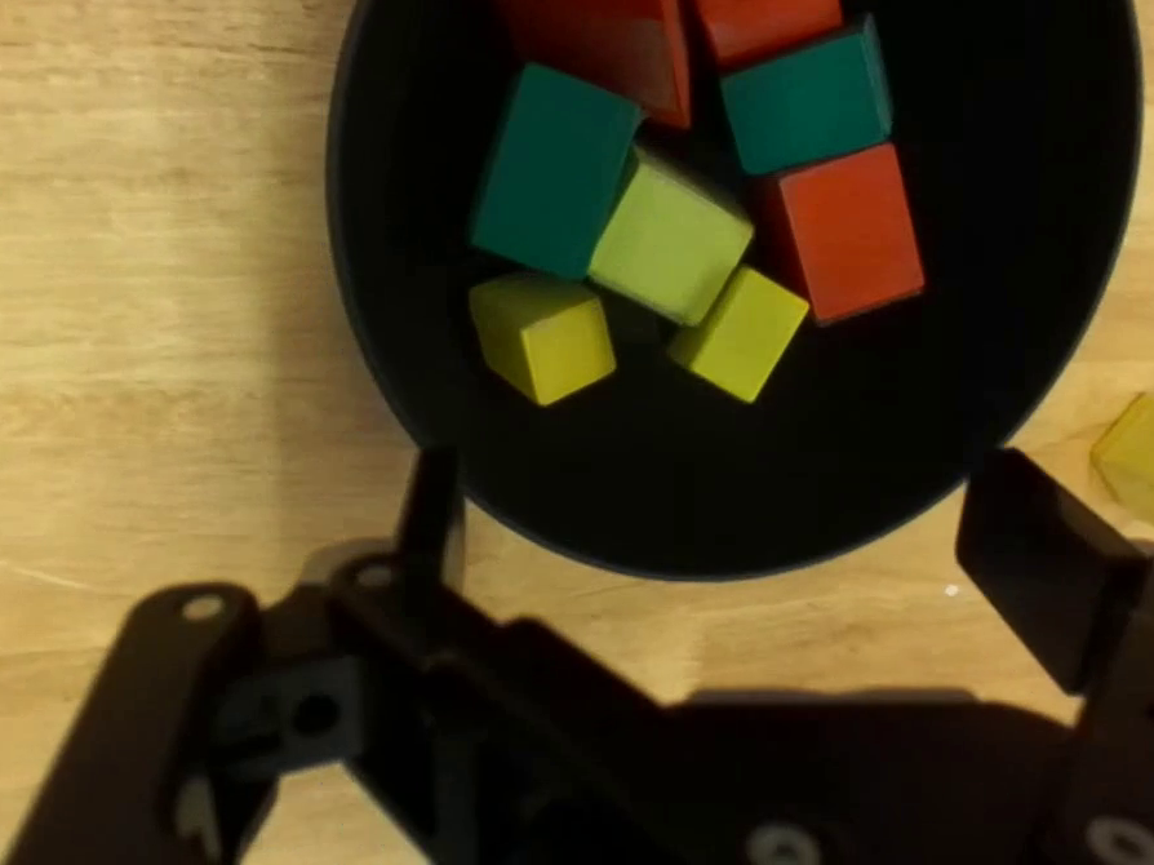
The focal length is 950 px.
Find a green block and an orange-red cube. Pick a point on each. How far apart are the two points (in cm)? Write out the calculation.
Green block: pixel (569, 124), depth ≈ 19.9 cm
Orange-red cube: pixel (586, 1), depth ≈ 19.3 cm
Difference across the image ≈ 2.3 cm
Depth difference = 19.9 - 19.3 = 0.6 cm
Straight-line distance = √(difference across the image² + depth difference²) = √(2.3² + 0.6²) = 2.4 cm
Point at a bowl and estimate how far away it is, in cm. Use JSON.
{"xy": [668, 482], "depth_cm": 23.4}
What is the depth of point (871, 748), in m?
0.090
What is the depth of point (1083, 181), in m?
0.207
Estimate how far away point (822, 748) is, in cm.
8.9
